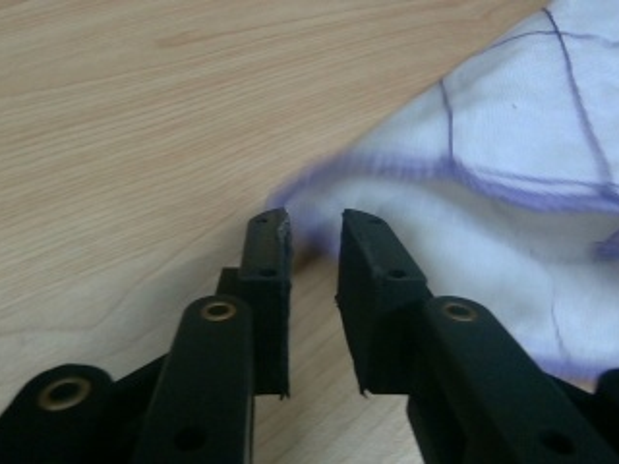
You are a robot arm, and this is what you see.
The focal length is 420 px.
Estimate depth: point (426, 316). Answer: 0.072 meters.
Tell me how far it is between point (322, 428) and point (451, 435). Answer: 0.065 meters.
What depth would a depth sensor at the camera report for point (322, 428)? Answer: 0.120 meters.
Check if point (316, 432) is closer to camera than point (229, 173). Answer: Yes.
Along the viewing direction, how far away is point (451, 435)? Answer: 0.063 meters.
